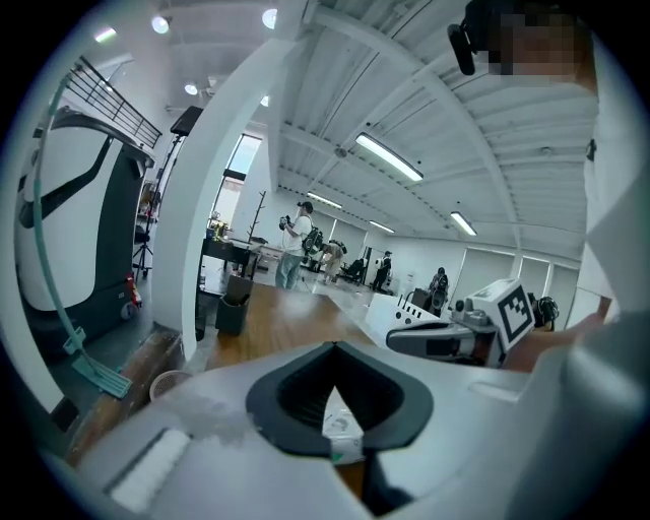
**Question:** farther from camera: point (411, 306) or point (351, 182)?
a: point (411, 306)
b: point (351, 182)
**Answer:** b

**Question:** Work out how far point (256, 179) is from the camera's viewpoint.
a: 4.67 m
b: 2.51 m
**Answer:** a

**Question:** Point (277, 319): less than 0.29 m from camera?
a: Yes
b: No
**Answer:** b

**Question:** Let me know the depth of point (344, 234).
a: 1.97 m
b: 1.25 m
c: 3.10 m
d: 4.88 m
**Answer:** d

**Question:** point (372, 211) further than 7 m from cam
a: Yes
b: No
**Answer:** b

